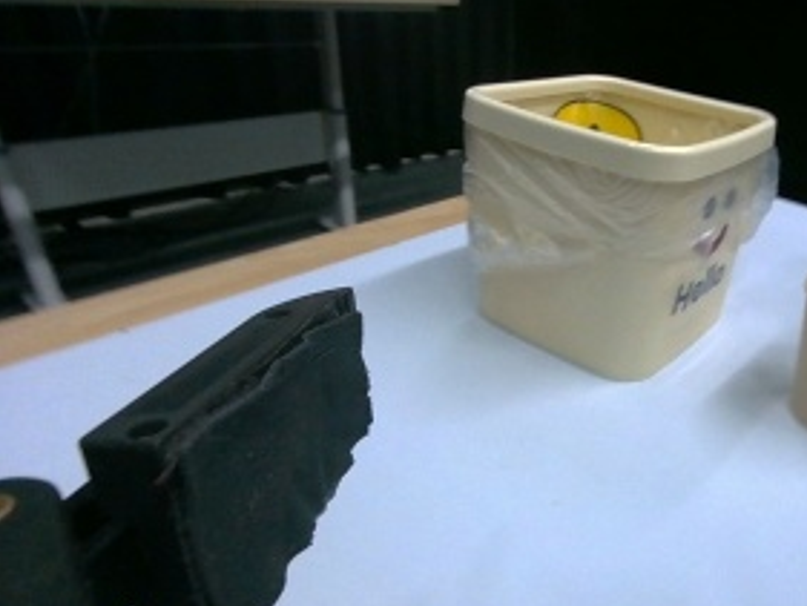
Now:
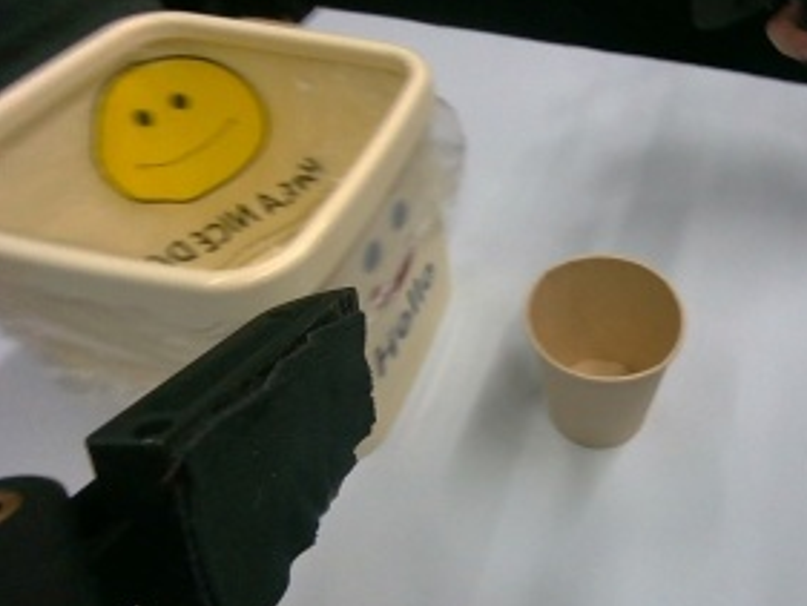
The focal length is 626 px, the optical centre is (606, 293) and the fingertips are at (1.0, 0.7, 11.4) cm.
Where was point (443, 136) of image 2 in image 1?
[768, 172]
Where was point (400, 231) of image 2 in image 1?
[726, 210]
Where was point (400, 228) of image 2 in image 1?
[727, 208]
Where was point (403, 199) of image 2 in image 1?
[736, 187]
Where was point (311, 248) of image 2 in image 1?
[685, 153]
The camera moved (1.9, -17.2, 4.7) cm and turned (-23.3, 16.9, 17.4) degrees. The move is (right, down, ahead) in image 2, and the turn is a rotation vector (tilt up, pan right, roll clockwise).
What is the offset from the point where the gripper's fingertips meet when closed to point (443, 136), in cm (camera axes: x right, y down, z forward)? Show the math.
Same point in image 1: (768, 172)
Lens distortion: small
Without the rotation = (768, 172) rotated by (23.3, -16.9, -17.4) degrees = (499, -147)
Shift in y = -147 - 136 = -283 px
Pixels from centre = -147 - 293 = -440 px
Depth = (focal length * move down - pixels from centre * move ahead) / shift = (626 * (-17.2) - (-440) * 4.7) / (-283) = (-10767.2 - (-2068)) / (-283) = -8699.2 / (-283) = 30.7 cm
Right of the camera = (x - centre x) * depth / focal length = (443 - 606) * 30.7 / 626 = -8.0 cm
Down from the camera = (y - centre y) * depth / focal length = (136 - 293) * 30.7 / 626 = -7.7 cm
From the fingertips = (right, down, depth) - fingertips = (-8.0, -7.7, 30.7) - (1.0, 0.7, 11.4) = (-9.0, -8.4, 19.3) cm
Between the fingers? no
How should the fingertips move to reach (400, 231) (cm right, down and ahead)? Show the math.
Same point in image 1: (726, 210)
Lens distortion: small
Without the rotation = (726, 210) rotated by (23.3, -16.9, -17.4) degrees = (466, -86)
Shift in y = -86 - 231 = -317 px
Pixels from centre = -86 - 293 = -379 px
Depth = (focal length * move down - pixels from centre * move ahead) / shift = (626 * (-17.2) - (-379) * 4.7) / (-317) = (-10767.2 - (-1781.3)) / (-317) = -8985.9 / (-317) = 28.3 cm
Right of the camera = (x - centre x) * depth / focal length = (400 - 606) * 28.3 / 626 = -9.3 cm
Down from the camera = (y - centre y) * depth / focal length = (231 - 293) * 28.3 / 626 = -2.8 cm
From the fingertips = (right, down, depth) - fingertips = (-9.3, -2.8, 28.3) - (1.0, 0.7, 11.4) = (-10.3, -3.5, 16.9) cm
Between the fingers? no
